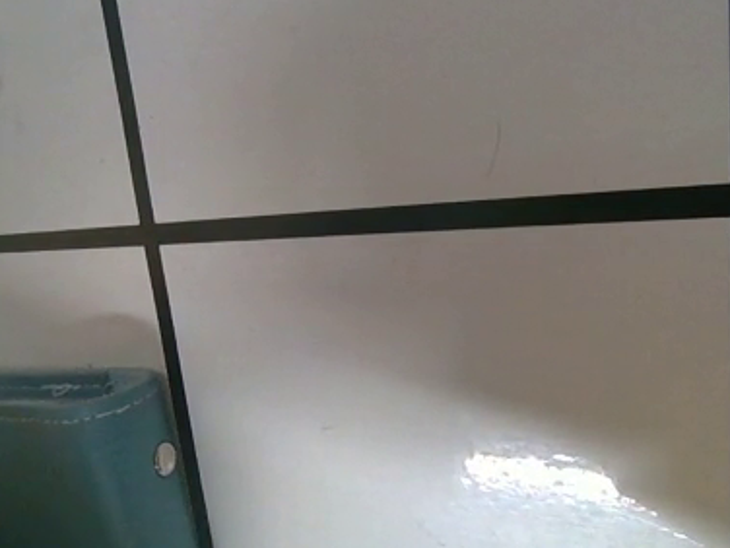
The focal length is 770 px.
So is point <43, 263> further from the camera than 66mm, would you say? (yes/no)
Yes.

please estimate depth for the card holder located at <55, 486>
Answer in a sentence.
It's 141mm away.

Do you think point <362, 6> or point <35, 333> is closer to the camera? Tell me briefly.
Point <362, 6>.

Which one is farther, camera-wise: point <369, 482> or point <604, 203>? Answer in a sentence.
Point <369, 482> sits farther back.

